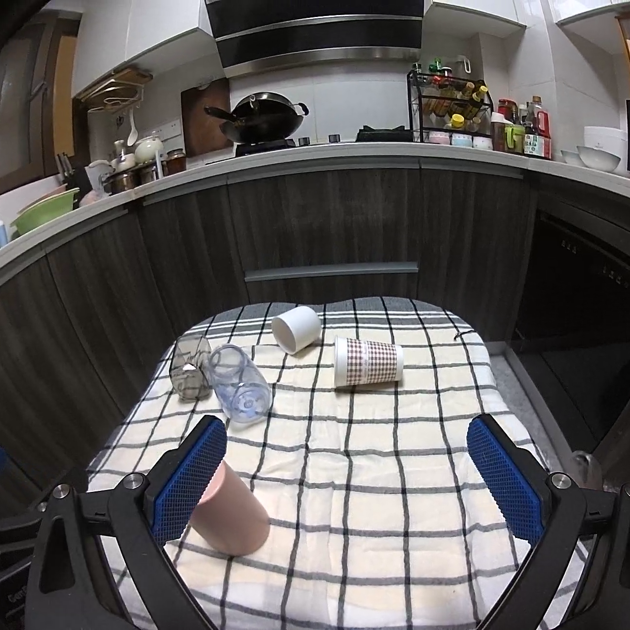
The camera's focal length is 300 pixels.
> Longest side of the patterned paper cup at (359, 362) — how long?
Roughly 0.094 m.
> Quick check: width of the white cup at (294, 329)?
Roughly 0.086 m.
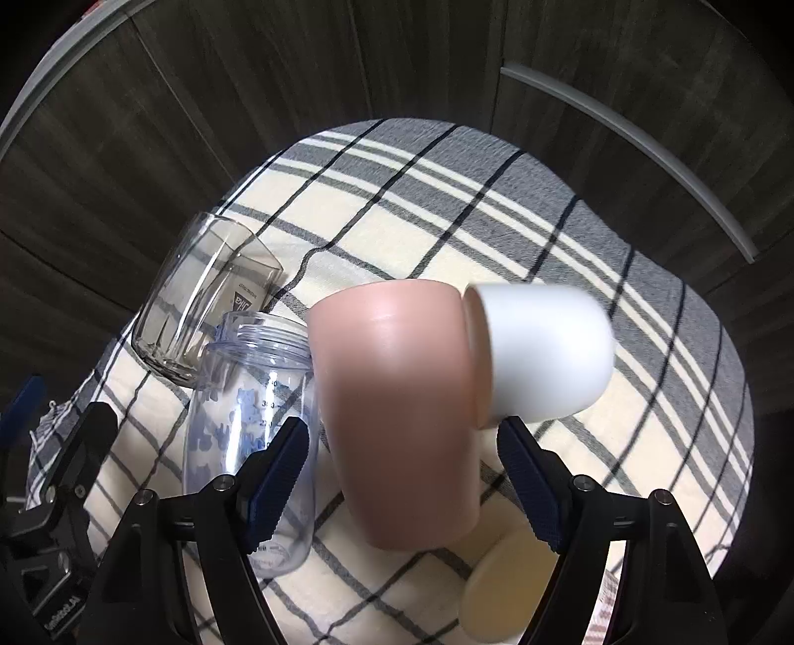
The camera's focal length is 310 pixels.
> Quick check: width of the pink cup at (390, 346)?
Roughly 0.059 m.
